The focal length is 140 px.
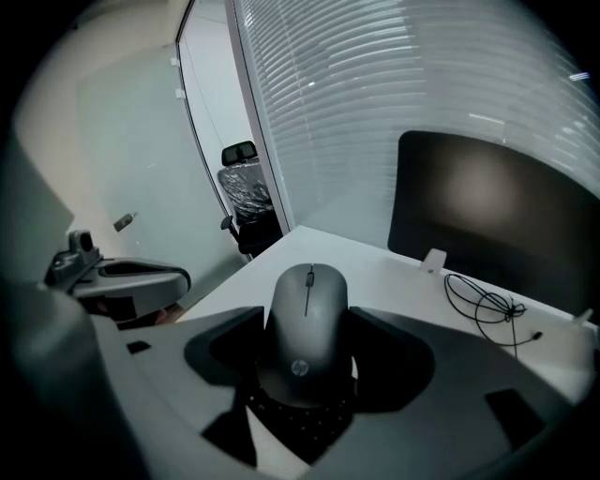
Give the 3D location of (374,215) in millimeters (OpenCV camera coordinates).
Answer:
(167, -55, 310)

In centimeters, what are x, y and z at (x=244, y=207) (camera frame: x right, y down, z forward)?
(-57.3, -29.9, 128.6)

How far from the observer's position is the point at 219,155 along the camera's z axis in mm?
1227

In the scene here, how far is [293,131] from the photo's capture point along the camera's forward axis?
333mm

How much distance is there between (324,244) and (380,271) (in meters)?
0.16

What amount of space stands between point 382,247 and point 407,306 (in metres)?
0.16

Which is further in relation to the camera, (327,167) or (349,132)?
(327,167)

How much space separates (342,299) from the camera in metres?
0.10

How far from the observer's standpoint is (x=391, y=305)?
0.21 metres

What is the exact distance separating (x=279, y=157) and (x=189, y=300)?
1.65m

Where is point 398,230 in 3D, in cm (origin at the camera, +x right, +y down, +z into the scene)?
(19.2, -1.7, 25.4)

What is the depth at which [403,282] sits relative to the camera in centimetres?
24.0

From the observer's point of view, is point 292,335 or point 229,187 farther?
point 229,187

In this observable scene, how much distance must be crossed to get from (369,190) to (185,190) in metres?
1.31

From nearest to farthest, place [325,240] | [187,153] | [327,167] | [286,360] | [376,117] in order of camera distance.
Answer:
[286,360] → [376,117] → [327,167] → [325,240] → [187,153]

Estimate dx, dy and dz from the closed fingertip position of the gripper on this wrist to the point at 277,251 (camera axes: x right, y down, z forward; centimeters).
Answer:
(-6.7, -1.5, 29.5)

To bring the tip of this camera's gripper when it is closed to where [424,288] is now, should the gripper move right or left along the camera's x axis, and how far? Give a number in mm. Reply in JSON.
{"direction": "right", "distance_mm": 240}

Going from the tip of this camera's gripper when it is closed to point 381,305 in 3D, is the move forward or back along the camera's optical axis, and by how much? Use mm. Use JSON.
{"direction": "forward", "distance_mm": 112}

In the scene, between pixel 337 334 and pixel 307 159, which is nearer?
pixel 337 334

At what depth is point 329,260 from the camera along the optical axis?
1.102ft

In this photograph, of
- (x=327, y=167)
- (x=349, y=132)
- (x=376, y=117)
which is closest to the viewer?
(x=376, y=117)

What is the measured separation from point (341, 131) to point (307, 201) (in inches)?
9.06

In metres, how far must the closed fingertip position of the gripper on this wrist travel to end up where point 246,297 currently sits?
0.23

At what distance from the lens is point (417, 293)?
0.21 meters

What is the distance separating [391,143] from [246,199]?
129.0 centimetres

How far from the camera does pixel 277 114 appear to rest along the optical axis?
0.33 metres

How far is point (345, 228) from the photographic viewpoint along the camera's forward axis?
39.0cm
